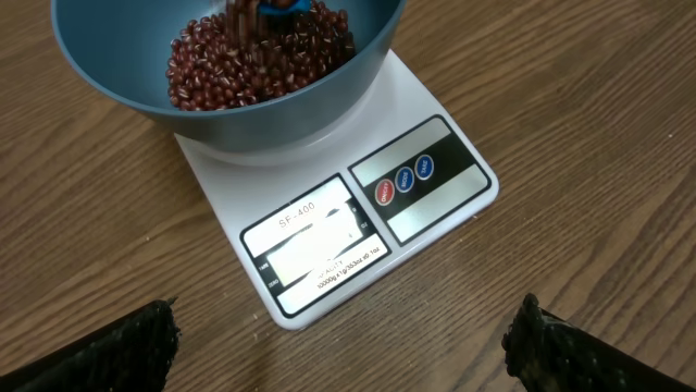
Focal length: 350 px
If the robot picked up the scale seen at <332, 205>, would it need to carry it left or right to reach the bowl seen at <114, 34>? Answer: left
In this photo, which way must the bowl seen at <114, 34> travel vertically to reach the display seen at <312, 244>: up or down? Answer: down
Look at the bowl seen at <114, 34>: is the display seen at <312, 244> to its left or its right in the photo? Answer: right
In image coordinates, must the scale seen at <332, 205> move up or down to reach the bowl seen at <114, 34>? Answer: up
